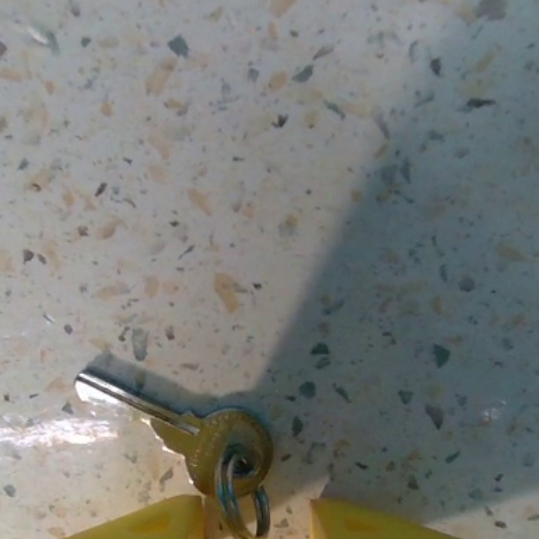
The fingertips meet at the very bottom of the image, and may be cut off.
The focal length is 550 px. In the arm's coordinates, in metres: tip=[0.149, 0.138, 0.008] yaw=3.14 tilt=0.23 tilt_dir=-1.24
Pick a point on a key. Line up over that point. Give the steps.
Key: at (178, 433)
Going straight down, the gripper lands at: (255, 524)
Offset right in the picture ~ -0.012 m
Offset up in the picture ~ 0.016 m
Picture right, in the arm's axes = (cos(yaw), sin(yaw)) = (cos(3.14), sin(3.14)) = (-1.000, 0.002)
Picture up, in the arm's axes = (-sin(yaw), cos(yaw)) = (-0.002, -1.000)
Move = offset right * picture right + offset up * picture up = -0.012 * (-1.000, 0.002) + 0.016 * (-0.002, -1.000) = (0.012, -0.016) m
Goal = tip + move = (0.149, 0.138) + (0.012, -0.016) = (0.161, 0.122) m
Distance to move = sqrt(0.012**2 + (-0.016)**2) = 0.02000 m
Lined up before moving (within 0.02 m)? 0.02000 >= 0.02, so no
